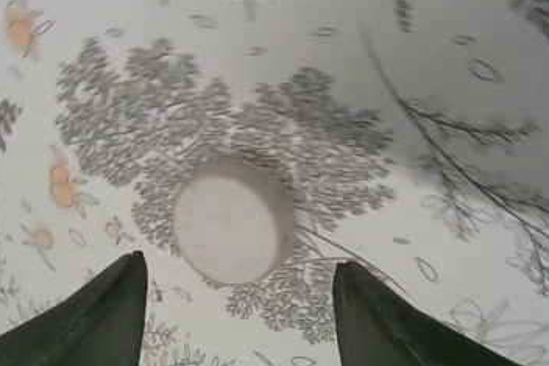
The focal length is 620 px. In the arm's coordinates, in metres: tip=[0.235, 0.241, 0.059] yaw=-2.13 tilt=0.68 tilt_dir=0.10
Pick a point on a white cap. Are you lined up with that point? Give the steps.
White cap: pixel (234, 217)
Where the gripper would land if it went straight down: (310, 207)
Offset right in the image: about -0.023 m
Offset up in the image: about -0.005 m
Image right, in the arm's axes = (cos(yaw), sin(yaw)) = (cos(-2.13), sin(-2.13)) = (-0.531, -0.848)
Image up, in the arm's axes = (-sin(yaw), cos(yaw)) = (0.848, -0.531)
Move = offset right * image right + offset up * image up = -0.023 * (-0.531, -0.848) + (-0.005) * (0.848, -0.531) = (0.008, 0.022) m
New position = tip + move = (0.235, 0.241) + (0.008, 0.022) = (0.243, 0.263) m
Distance to move = sqrt(0.008^2 + 0.022^2) = 0.023 m
Lined up (within 0.02 m)? 0.023 >= 0.02, so no
